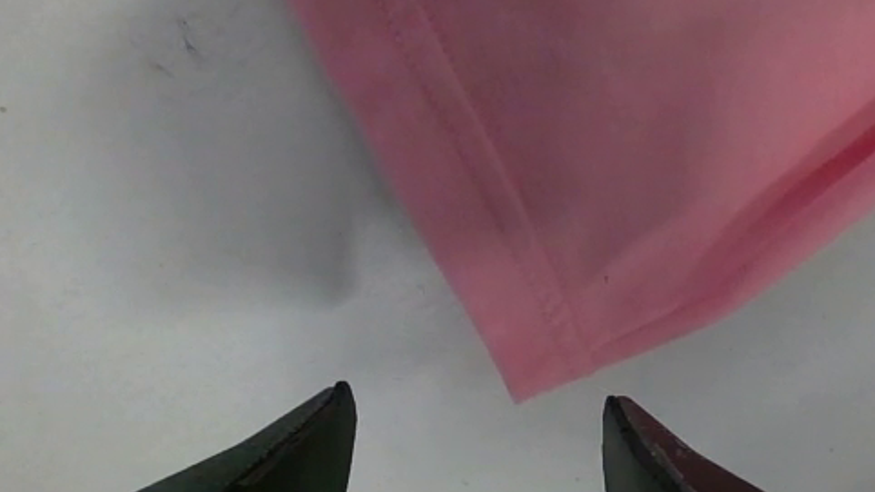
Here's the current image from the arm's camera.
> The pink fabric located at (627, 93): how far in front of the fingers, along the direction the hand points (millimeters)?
Around 50 millimeters forward.
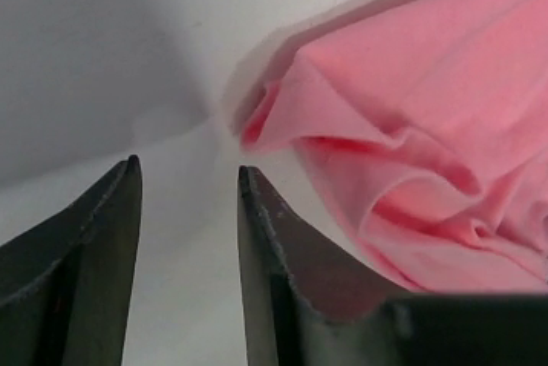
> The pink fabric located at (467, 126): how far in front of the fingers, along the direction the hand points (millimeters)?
Around 47 millimeters forward.
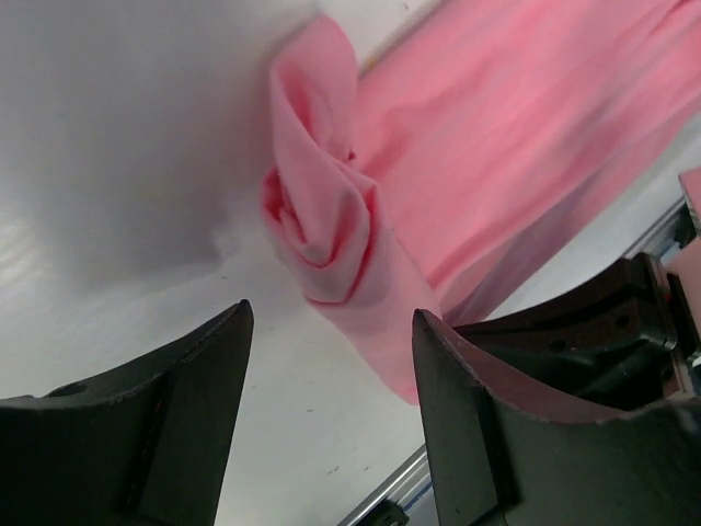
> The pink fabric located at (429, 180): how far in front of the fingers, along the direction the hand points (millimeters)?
Around 76 millimeters forward.
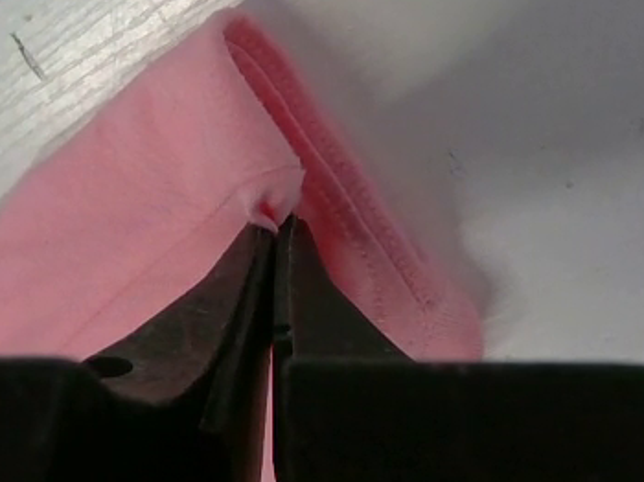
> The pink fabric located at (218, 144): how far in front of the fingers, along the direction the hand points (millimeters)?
Around 18 millimeters forward.
